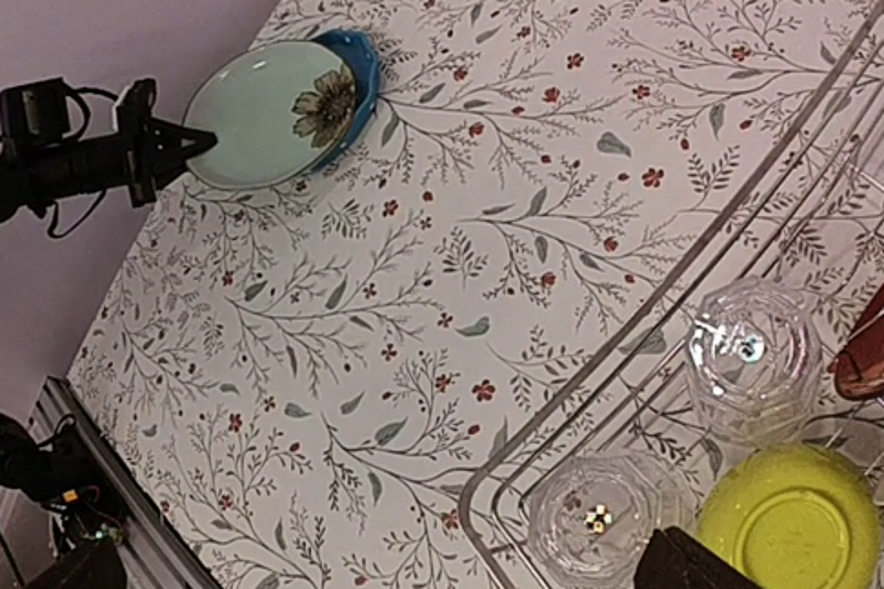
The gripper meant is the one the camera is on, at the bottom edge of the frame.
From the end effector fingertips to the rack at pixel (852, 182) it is 412 millimetres.
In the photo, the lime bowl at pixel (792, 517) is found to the right of the gripper.
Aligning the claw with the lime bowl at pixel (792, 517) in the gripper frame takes 198 millimetres right and 121 millimetres down.
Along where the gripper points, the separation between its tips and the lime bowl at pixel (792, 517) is 94 millimetres.
